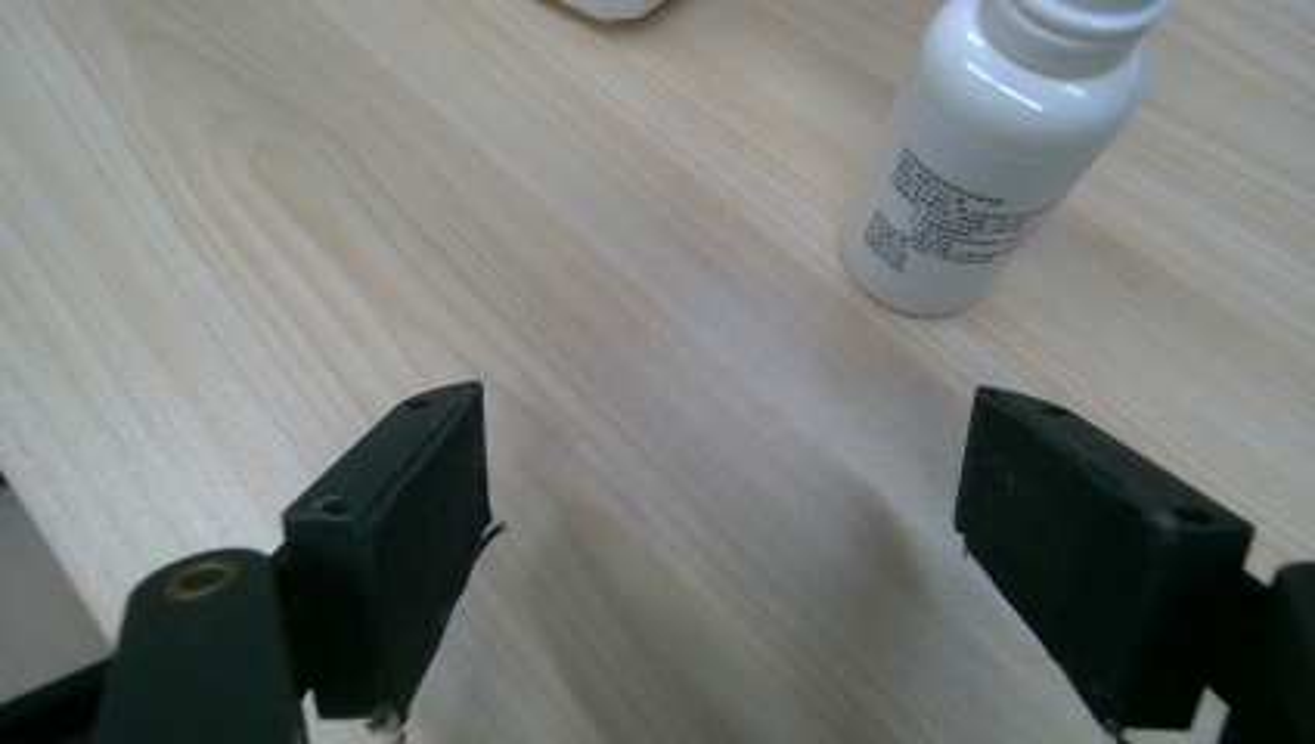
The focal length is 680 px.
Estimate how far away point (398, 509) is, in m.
0.065
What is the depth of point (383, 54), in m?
0.160
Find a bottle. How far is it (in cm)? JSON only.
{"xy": [1021, 97], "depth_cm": 8.8}
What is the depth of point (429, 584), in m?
0.073
